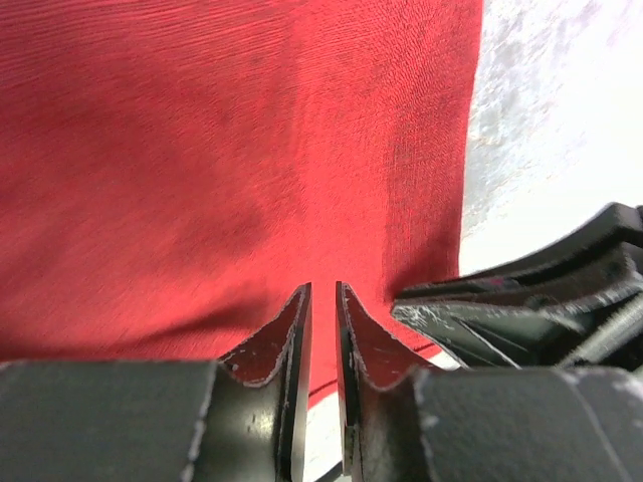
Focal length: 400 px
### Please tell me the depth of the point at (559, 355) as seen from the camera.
I'd say 0.176 meters.

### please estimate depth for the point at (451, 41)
Roughly 0.190 meters.

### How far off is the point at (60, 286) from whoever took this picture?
The depth is 0.127 meters.

